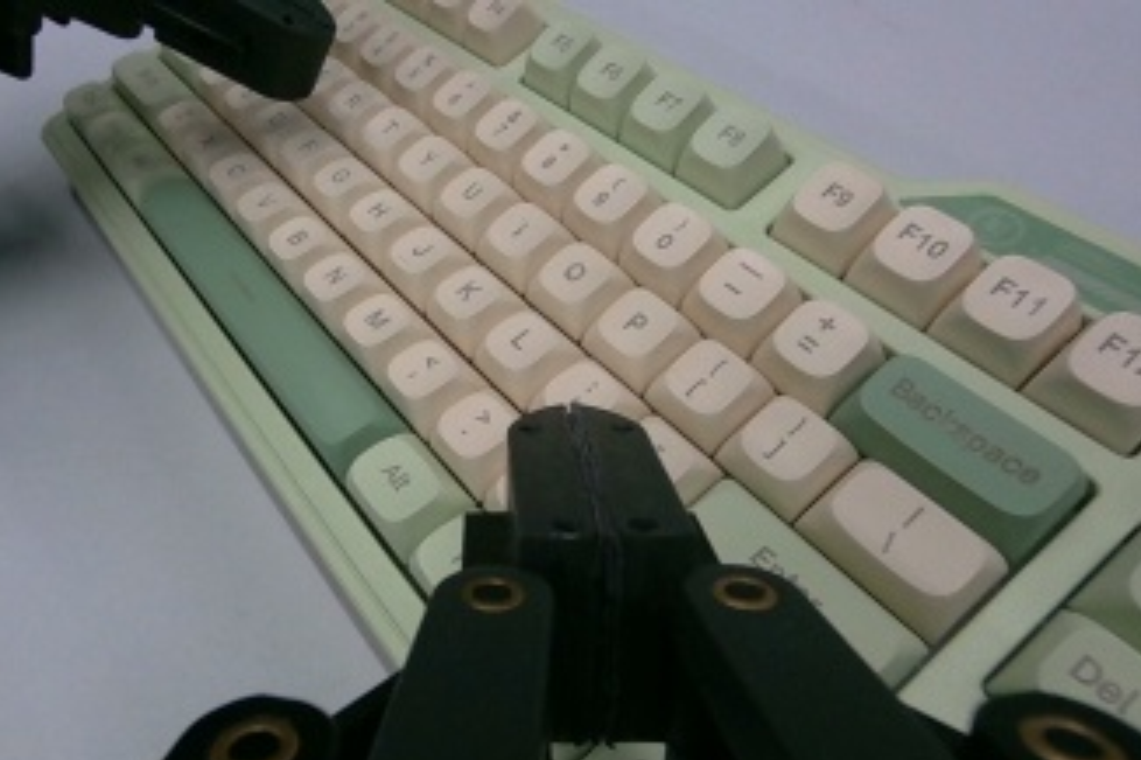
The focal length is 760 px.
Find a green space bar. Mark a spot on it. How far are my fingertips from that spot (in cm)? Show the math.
Where the fingertips would meet: at (562, 464), depth: about 11.2 cm
Green space bar: at (341, 411), depth: about 15.9 cm
Forward = object depth - fingertip depth = 15.9 - 11.2 = 4.7 cm
Right of the fingertips: about -4.2 cm
Down from the fingertips: about -0.8 cm
Straight-line distance = sqrt(forward^2 + right^2 + down^2) = sqrt(4.7^2 + (-4.2)^2 + (-0.8)^2) = 6.4 cm
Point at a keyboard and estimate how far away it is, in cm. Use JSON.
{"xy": [439, 250], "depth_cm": 17.5}
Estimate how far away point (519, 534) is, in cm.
7.6
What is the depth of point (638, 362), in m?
0.149
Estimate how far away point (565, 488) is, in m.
0.085
